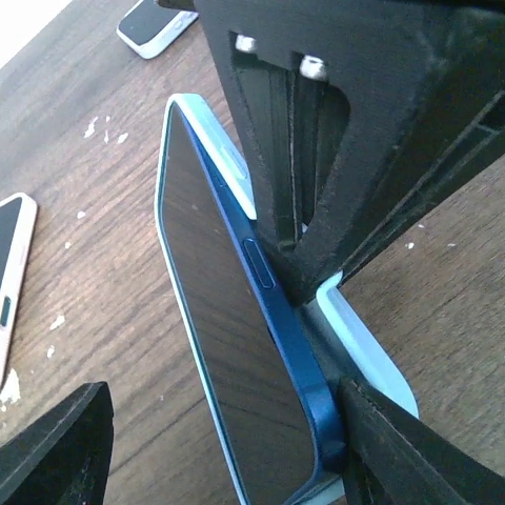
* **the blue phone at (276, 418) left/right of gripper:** Right
